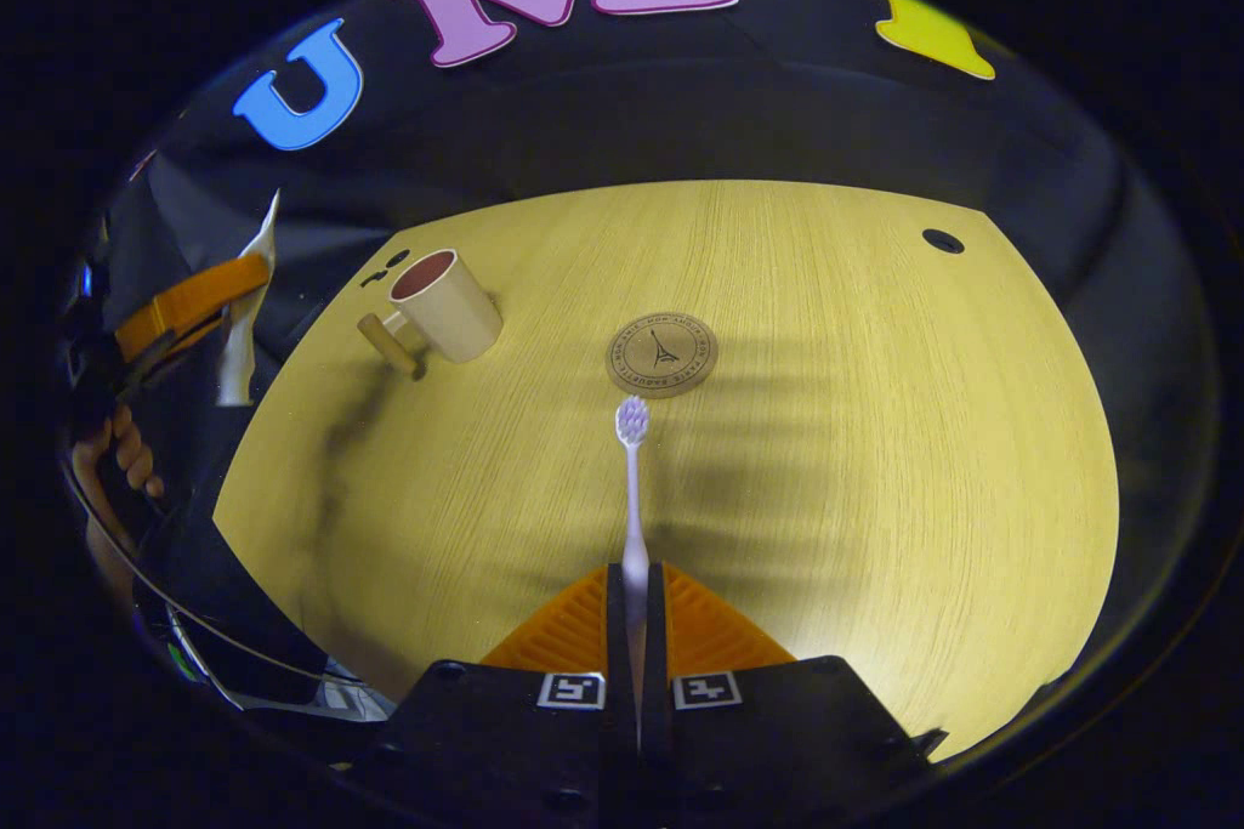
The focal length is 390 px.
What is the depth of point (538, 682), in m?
0.06
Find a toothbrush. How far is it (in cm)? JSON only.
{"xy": [631, 418], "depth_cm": 17.7}
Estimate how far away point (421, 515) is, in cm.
28.5
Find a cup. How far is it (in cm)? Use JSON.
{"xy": [437, 296], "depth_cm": 30.9}
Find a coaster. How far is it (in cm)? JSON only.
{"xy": [663, 351], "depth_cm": 32.0}
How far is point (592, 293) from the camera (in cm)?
38.7
